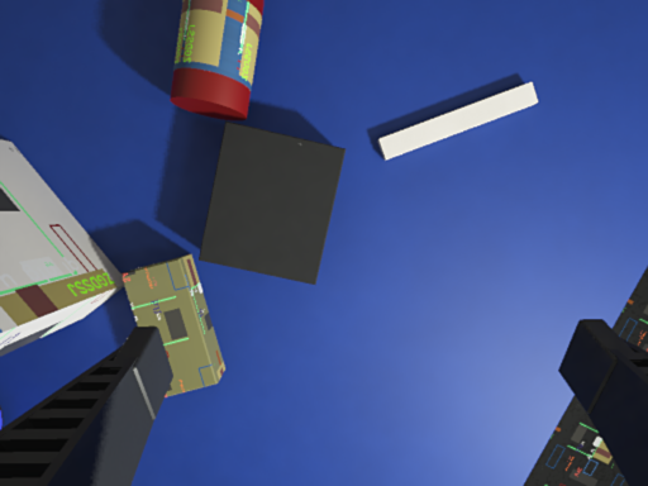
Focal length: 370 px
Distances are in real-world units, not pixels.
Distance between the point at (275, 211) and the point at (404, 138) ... 9.3 cm
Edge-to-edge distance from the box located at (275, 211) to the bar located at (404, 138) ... 2.4 cm
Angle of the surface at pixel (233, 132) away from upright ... 90 deg
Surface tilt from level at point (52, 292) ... 90 deg
